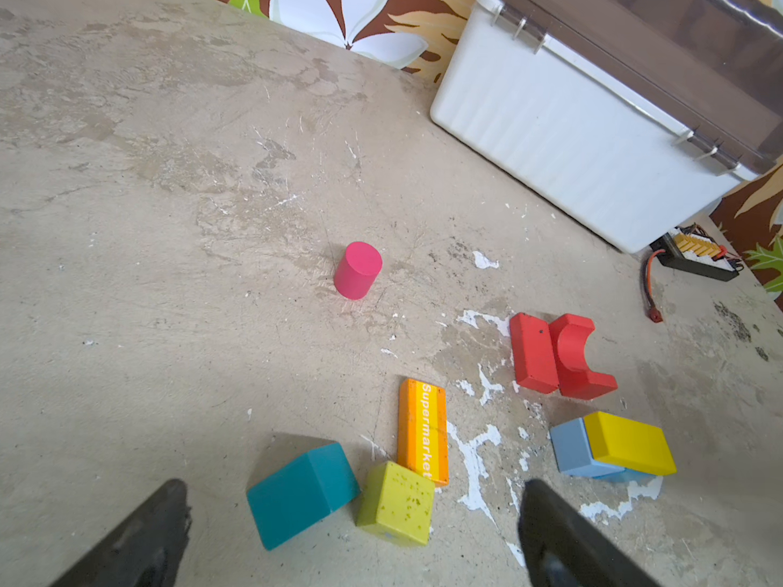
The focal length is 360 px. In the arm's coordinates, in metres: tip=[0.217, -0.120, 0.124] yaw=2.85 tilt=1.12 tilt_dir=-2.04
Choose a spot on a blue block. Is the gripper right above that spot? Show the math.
Blue block: pixel (572, 448)
Where the gripper would land: (275, 541)
Error right in the image: about 0.203 m
Error up in the image: about 0.054 m
Image right, in the arm's axes = (cos(yaw), sin(yaw)) = (cos(2.85), sin(2.85)) = (-0.958, 0.287)
Image up, in the arm's axes = (-sin(yaw), cos(yaw)) = (-0.287, -0.958)
Move = error right * image right + error up * image up = 0.203 * (-0.958, 0.287) + 0.054 * (-0.287, -0.958) = (-0.210, 0.007) m
Goal = tip + move = (0.217, -0.120) + (-0.210, 0.007) = (0.007, -0.113) m
Distance to move = sqrt((-0.210)^2 + 0.007^2) = 0.210 m
Lined up (within 0.02 m)? 0.210 >= 0.02, so no
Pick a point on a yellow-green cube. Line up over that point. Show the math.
Yellow-green cube: pixel (395, 503)
Where the gripper would land: (275, 541)
Error right in the image: about 0.056 m
Error up in the image: about 0.015 m
Image right, in the arm's axes = (cos(yaw), sin(yaw)) = (cos(2.85), sin(2.85)) = (-0.958, 0.287)
Image up, in the arm's axes = (-sin(yaw), cos(yaw)) = (-0.287, -0.958)
Move = error right * image right + error up * image up = 0.056 * (-0.958, 0.287) + 0.015 * (-0.287, -0.958) = (-0.058, 0.002) m
Goal = tip + move = (0.217, -0.120) + (-0.058, 0.002) = (0.159, -0.118) m
Distance to move = sqrt((-0.058)^2 + 0.002^2) = 0.058 m
Lined up before moving (within 0.02 m)? 0.058 >= 0.02, so no
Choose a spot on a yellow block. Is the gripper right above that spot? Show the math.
Yellow block: pixel (629, 442)
Where the gripper would land: (275, 541)
Error right in the image: about 0.223 m
Error up in the image: about 0.052 m
Image right, in the arm's axes = (cos(yaw), sin(yaw)) = (cos(2.85), sin(2.85)) = (-0.958, 0.287)
Image up, in the arm's axes = (-sin(yaw), cos(yaw)) = (-0.287, -0.958)
Move = error right * image right + error up * image up = 0.223 * (-0.958, 0.287) + 0.052 * (-0.287, -0.958) = (-0.229, 0.014) m
Goal = tip + move = (0.217, -0.120) + (-0.229, 0.014) = (-0.012, -0.106) m
Distance to move = sqrt((-0.229)^2 + 0.014^2) = 0.229 m
Lined up (within 0.02 m)? 0.229 >= 0.02, so no
